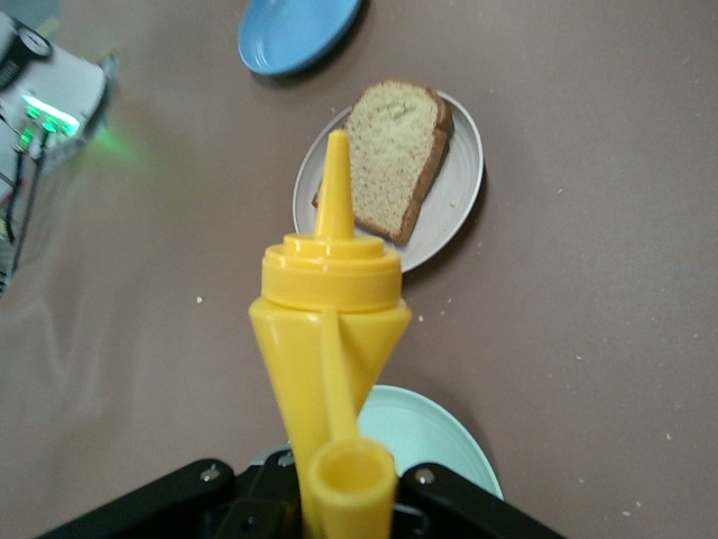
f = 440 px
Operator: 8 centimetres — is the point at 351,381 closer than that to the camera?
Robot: nope
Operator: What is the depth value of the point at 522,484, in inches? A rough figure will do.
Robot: I'd say 12 inches.
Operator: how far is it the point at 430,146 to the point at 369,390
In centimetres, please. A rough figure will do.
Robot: About 31 centimetres, straight-line.
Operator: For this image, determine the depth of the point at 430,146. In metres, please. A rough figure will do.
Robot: Approximately 0.39 metres.
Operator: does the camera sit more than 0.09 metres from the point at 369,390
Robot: yep
